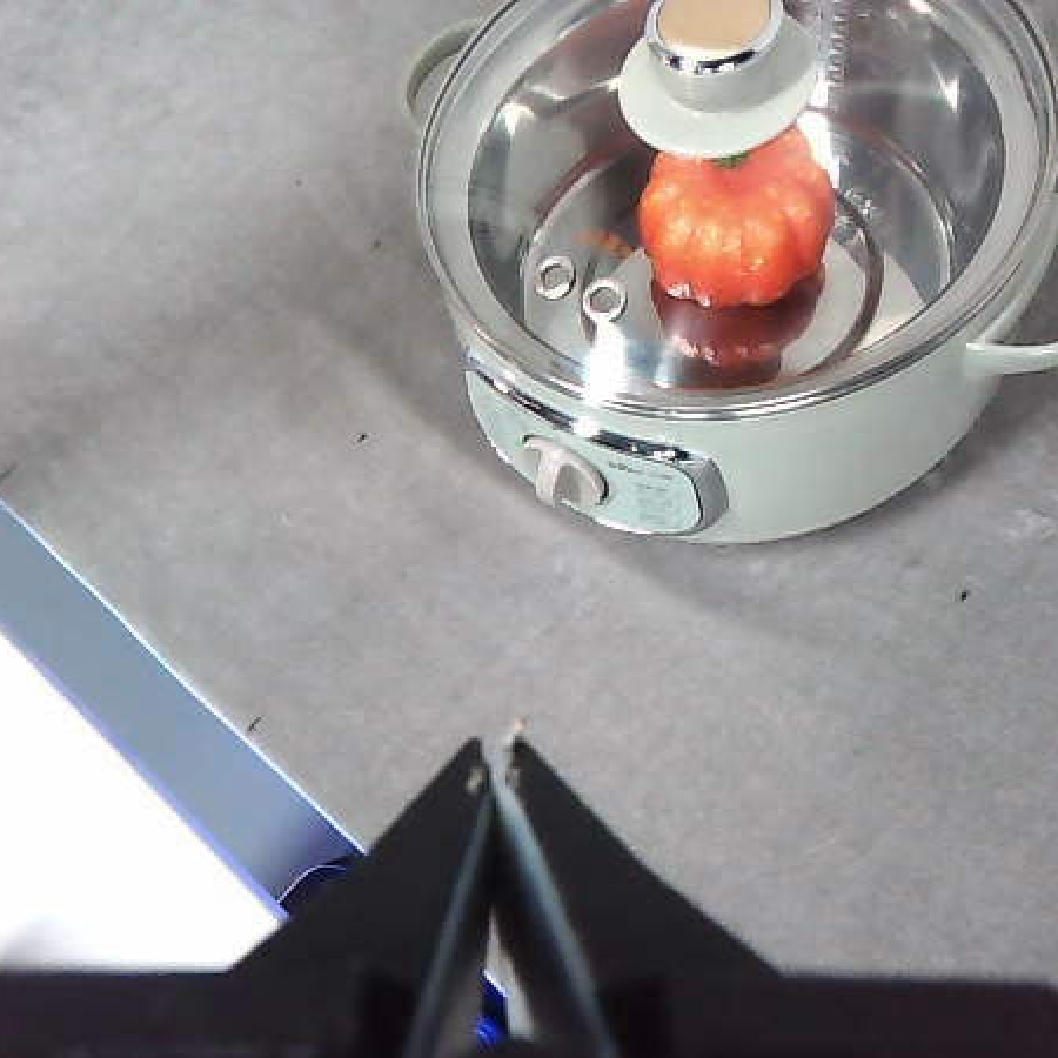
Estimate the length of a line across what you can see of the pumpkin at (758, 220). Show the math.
Physical span ≈ 7.9 cm
Opposite edges: (643, 241), (833, 207)
Apparent span = sqrt((833 - 643)^2 + (241 - 207)^2) = 193 px
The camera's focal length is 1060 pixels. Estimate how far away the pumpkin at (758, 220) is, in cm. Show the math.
Distance = focal length * physical span / apparent span = 1060 * 7.9 / 193 = 43.4 cm
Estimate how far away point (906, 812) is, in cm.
43.4
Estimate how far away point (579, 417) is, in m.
0.40
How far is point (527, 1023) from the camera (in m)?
0.10
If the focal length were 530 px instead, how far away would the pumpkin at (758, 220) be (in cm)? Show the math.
Distance = focal length * physical span / apparent span = 530 * 7.9 / 193 = 21.7 cm
